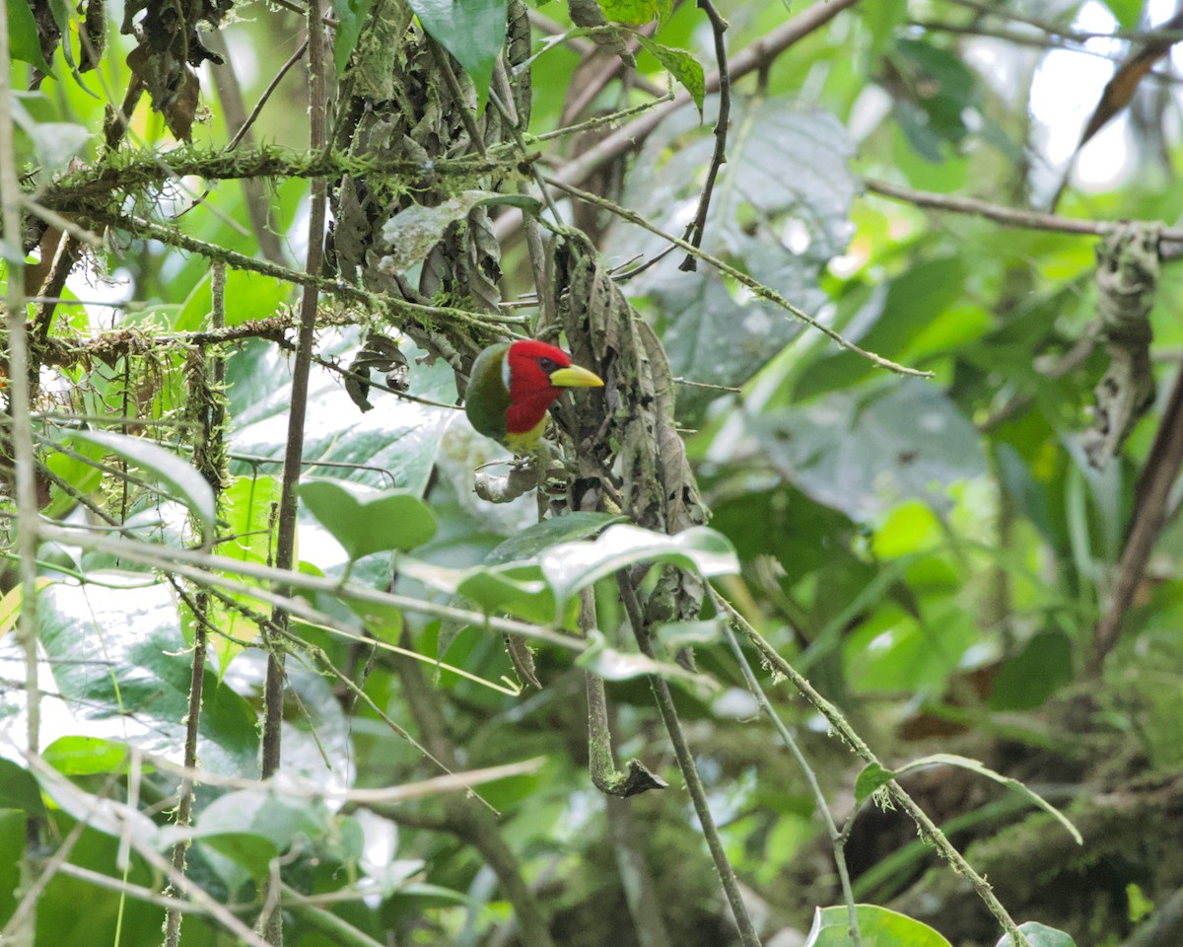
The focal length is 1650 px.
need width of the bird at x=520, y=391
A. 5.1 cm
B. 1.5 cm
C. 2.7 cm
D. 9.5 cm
A. 5.1 cm
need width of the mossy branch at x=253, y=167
1.3 cm
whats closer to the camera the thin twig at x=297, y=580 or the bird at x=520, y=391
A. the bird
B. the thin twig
B. the thin twig
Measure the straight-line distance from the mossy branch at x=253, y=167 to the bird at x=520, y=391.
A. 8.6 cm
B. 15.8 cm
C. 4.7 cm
B. 15.8 cm
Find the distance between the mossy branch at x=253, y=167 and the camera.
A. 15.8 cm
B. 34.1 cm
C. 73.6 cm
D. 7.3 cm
C. 73.6 cm
